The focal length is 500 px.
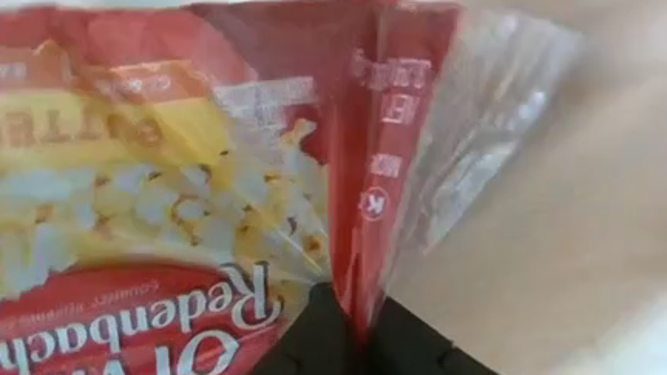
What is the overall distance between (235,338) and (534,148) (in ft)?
0.250

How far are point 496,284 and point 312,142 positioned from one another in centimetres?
5.2

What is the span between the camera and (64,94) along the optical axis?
4.20 inches

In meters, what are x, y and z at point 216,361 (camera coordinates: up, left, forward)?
(-0.039, 0.026, 0.109)

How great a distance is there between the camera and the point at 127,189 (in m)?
0.107

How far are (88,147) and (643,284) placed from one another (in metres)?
0.125

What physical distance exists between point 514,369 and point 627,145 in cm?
5.5

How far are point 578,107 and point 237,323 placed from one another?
0.279 ft

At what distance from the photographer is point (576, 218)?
110mm

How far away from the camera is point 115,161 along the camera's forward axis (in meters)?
0.107

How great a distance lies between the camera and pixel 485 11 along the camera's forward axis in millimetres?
103

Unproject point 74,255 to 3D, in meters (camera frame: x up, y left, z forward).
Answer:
(-0.015, 0.058, 0.107)

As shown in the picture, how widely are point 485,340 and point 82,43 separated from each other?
11.2 cm

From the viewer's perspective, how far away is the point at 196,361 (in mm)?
109

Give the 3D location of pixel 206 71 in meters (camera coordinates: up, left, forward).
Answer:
(0.024, 0.027, 0.106)

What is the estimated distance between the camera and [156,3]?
0.106m

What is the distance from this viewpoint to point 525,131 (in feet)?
0.349

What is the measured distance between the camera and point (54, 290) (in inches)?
4.23
